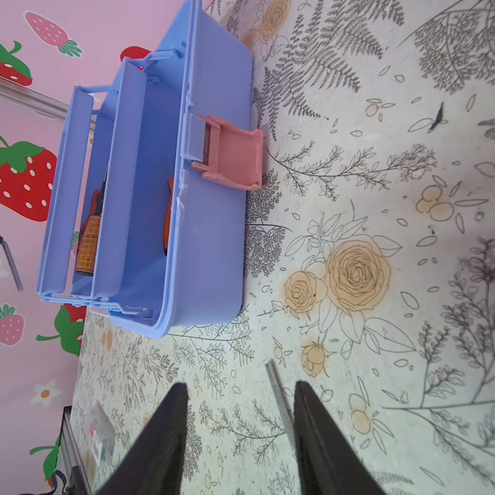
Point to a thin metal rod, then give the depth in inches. (283, 404), 7 inches
